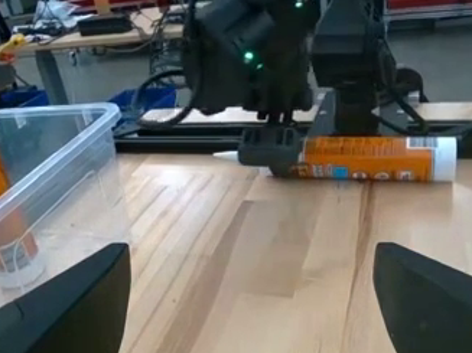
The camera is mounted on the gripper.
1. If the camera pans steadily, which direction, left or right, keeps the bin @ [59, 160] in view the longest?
Left.
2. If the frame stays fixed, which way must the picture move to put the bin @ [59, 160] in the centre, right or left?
Right.
